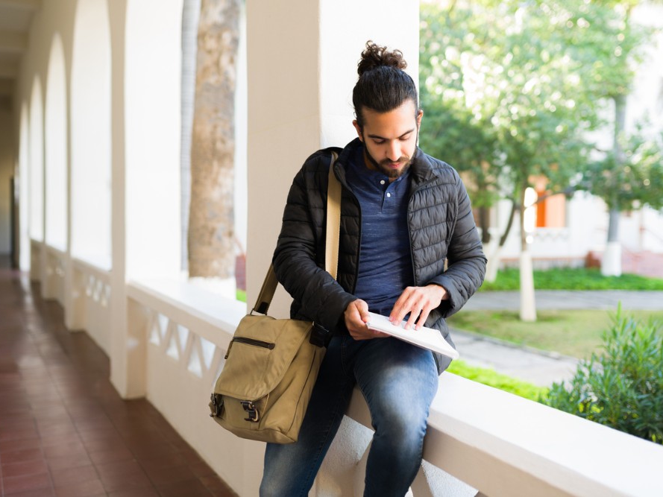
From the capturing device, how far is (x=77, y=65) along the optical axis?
672 cm

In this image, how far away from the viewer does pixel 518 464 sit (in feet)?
4.40

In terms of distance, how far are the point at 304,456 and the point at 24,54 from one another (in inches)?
481

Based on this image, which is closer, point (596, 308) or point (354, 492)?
point (354, 492)

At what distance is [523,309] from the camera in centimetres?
1162

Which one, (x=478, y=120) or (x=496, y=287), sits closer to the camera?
(x=478, y=120)

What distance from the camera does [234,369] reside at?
5.73ft

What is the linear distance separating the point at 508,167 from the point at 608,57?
2727mm

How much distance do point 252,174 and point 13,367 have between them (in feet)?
12.9

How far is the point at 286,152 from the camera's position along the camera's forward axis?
2.35 meters

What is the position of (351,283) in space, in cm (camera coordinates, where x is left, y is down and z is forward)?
(-6, 10, 179)

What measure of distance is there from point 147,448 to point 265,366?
222 centimetres

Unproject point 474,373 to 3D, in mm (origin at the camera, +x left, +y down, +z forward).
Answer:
(-1356, 1187, 5972)

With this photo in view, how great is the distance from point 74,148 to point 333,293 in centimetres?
604

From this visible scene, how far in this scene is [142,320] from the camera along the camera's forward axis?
4.62 metres

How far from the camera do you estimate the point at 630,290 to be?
1537cm

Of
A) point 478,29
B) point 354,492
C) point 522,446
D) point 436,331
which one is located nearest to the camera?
point 522,446

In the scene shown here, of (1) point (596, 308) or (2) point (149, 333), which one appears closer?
(2) point (149, 333)

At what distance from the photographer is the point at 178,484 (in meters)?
3.10

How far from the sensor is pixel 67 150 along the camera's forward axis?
7.12 meters

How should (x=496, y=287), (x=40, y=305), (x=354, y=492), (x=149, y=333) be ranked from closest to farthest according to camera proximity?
(x=354, y=492) → (x=149, y=333) → (x=40, y=305) → (x=496, y=287)

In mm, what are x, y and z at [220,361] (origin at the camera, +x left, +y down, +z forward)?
(546, 554, 3102)

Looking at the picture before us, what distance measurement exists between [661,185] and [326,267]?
12145mm
